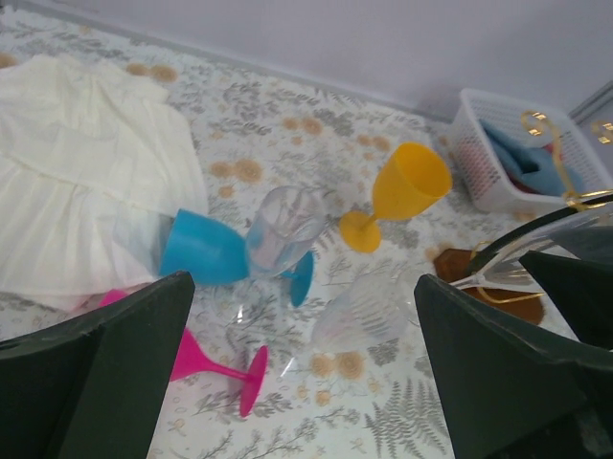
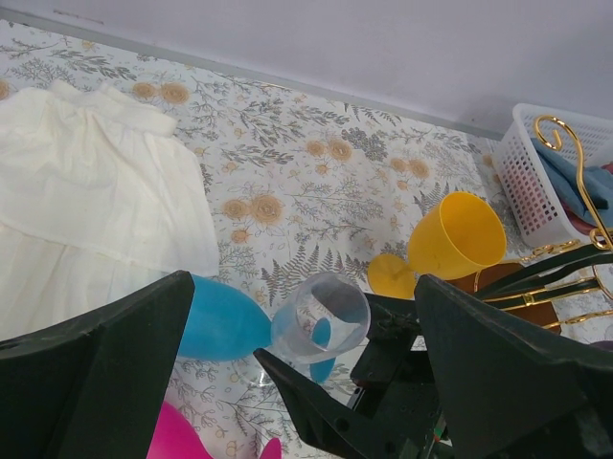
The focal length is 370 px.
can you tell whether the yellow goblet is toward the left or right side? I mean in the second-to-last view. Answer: right
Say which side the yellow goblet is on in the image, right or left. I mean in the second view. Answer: right
